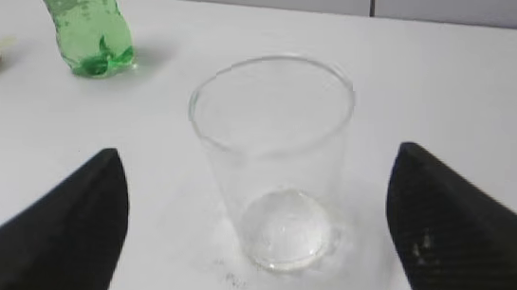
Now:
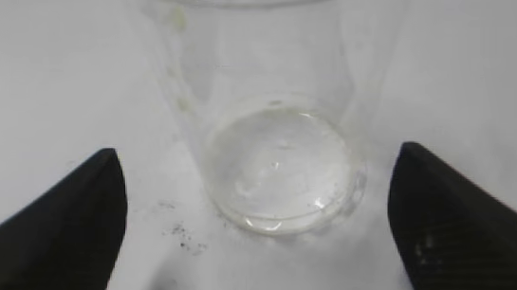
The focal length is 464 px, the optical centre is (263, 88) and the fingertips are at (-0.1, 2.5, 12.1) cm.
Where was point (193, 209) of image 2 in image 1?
[237, 262]
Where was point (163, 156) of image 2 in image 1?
[212, 230]
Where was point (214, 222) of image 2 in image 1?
[251, 268]
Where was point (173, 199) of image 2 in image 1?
[222, 258]
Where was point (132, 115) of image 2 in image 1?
[186, 204]
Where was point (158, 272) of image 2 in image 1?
out of view
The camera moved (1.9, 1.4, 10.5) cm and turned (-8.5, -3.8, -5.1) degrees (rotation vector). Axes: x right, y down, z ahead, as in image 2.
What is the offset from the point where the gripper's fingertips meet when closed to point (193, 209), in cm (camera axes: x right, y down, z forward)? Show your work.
In image 1: (237, 262)
Lens distortion: small
With the camera's turn undone = (237, 262) rotated by (8.5, 3.8, 5.1) degrees = (257, 185)
Disparity in x = 257 − 193 = 64 px
Pixels from centre = 257 − 263 = -6 px
Depth = (focal length × move right − pixels from centre × move ahead) ÷ disparity = (464 × 1.9 − (-6) × 10.5) ÷ 64 = (881.6 − (-63)) ÷ 64 = 944.6 ÷ 64 = 14.8 cm
Right of the camera = (x − centre x) × depth ÷ focal length = (193 − 263) × 14.8 ÷ 464 = -2.2 cm
Down from the camera = (y − centre y) × depth ÷ focal length = (209 − 88) × 14.8 ÷ 464 = 3.9 cm
Offset = (right, down, depth) − fingertips = (-2.2, 3.9, 14.8) − (-0.1, 2.5, 12.1) = (-2.1, 1.4, 2.7) cm
Would the fingertips close on that exact spot? no
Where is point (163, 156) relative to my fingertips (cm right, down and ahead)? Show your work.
In image 1: (212, 230)
Lens distortion: small
With the camera's turn undone = (212, 230) rotated by (8.5, 3.8, 5.1) degrees = (235, 153)
Disparity in x = 235 − 163 = 72 px
Pixels from centre = 235 − 263 = -28 px
Depth = (focal length × move right − pixels from centre × move ahead) ÷ disparity = (464 × 1.9 − (-28) × 10.5) ÷ 72 = (881.6 − (-294)) ÷ 72 = 1175.6 ÷ 72 = 16.3 cm
Right of the camera = (x − centre x) × depth ÷ focal length = (163 − 263) × 16.3 ÷ 464 = -3.5 cm
Down from the camera = (y − centre y) × depth ÷ focal length = (156 − 88) × 16.3 ÷ 464 = 2.4 cm
Offset = (right, down, depth) − fingertips = (-3.5, 2.4, 16.3) − (-0.1, 2.5, 12.1) = (-3.4, -0.1, 4.2) cm
Would the fingertips close on that exact spot? no
